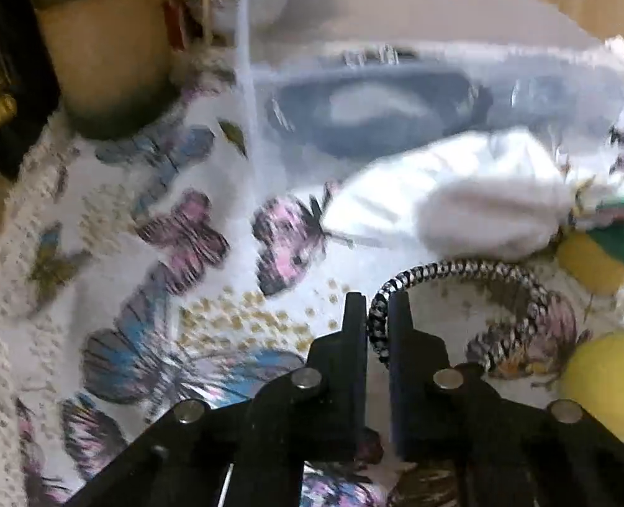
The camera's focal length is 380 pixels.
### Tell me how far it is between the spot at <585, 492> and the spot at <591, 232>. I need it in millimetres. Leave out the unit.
141

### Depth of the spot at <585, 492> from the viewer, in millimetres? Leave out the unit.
41

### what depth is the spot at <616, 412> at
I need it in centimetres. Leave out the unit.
9.2

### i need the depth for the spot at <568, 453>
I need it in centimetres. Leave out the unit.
5.0

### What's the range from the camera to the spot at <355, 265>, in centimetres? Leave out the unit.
17.5

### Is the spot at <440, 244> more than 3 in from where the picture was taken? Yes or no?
Yes

